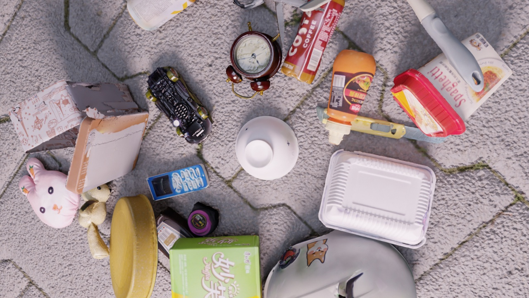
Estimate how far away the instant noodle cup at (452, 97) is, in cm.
55.7
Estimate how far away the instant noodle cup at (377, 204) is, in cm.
60.5
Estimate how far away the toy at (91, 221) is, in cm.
74.7
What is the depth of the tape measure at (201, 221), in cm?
72.6
